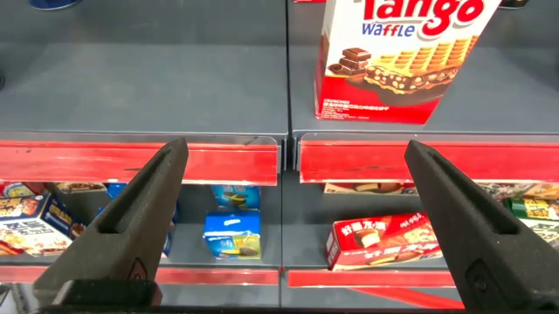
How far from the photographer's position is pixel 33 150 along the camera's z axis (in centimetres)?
25.3

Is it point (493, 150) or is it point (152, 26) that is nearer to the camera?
point (493, 150)

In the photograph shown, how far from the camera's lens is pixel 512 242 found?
0.074 metres

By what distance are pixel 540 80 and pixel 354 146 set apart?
0.743 ft

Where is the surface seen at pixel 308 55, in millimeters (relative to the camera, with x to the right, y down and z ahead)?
(36, -121, 337)

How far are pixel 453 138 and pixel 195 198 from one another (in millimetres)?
551

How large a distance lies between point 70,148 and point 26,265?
0.530 m

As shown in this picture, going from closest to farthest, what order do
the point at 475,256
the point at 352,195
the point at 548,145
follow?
the point at 475,256 < the point at 548,145 < the point at 352,195

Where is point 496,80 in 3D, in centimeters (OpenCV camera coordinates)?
(23.0, -8.1, 29.7)

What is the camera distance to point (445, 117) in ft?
0.869

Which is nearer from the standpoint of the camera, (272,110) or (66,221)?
(272,110)

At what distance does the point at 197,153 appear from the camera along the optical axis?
0.255 metres

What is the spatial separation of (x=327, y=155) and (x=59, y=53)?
0.328m

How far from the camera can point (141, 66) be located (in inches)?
12.41

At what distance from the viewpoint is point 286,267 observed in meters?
0.588

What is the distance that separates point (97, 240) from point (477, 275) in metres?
0.104

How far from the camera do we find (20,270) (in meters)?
0.584

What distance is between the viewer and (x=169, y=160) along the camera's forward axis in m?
0.105

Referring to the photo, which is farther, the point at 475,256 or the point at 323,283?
the point at 323,283

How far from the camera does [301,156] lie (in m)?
0.257

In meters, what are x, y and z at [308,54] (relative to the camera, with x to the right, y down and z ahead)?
(0.036, -0.123, 0.339)

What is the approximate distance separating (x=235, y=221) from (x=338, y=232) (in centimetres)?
18.8

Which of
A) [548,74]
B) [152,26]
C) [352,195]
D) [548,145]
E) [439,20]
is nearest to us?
[439,20]
